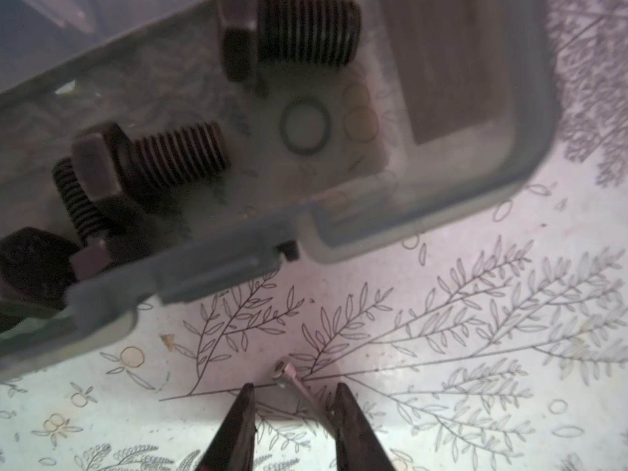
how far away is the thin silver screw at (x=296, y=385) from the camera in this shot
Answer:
90 millimeters.
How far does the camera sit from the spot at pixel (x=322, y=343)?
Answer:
90 millimeters.
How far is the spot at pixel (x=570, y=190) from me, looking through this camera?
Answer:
87 millimeters.
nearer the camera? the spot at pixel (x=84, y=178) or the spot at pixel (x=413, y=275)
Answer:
The spot at pixel (x=84, y=178).
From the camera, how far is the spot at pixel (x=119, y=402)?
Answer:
89 millimeters.
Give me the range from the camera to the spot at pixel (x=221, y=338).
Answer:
88 millimeters.
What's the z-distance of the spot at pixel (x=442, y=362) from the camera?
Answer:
93 millimeters.
